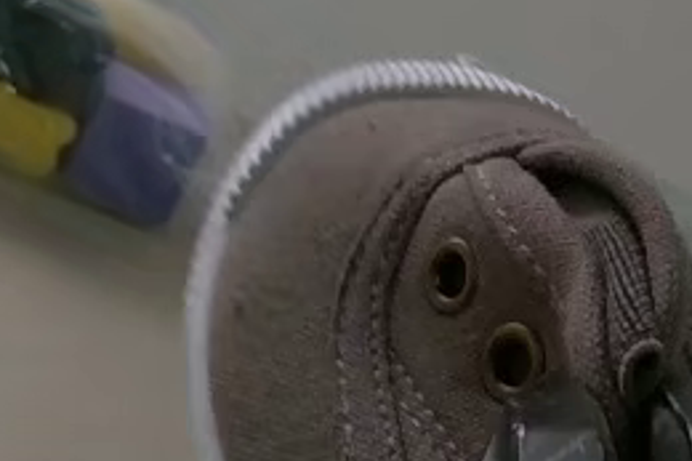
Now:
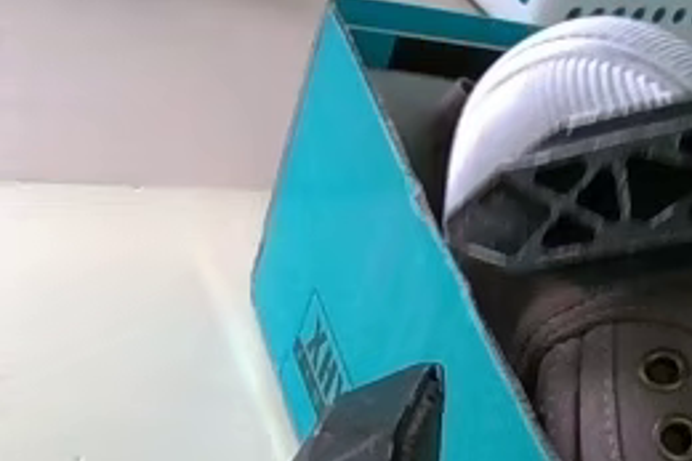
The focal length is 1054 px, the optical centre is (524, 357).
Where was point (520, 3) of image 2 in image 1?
hidden
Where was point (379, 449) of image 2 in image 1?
on the gripper
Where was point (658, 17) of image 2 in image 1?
hidden
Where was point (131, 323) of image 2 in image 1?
out of view
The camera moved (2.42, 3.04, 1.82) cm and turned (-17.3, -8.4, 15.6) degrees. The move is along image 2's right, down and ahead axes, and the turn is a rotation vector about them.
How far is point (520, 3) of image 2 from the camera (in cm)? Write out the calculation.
Match in image 1: hidden, so can't triangulate
Depth by eye ≈ 45.2 cm
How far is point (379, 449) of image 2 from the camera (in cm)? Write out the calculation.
Match in image 1: it moves with the camera, so can't triangulate
Depth by eye ≈ 8.0 cm
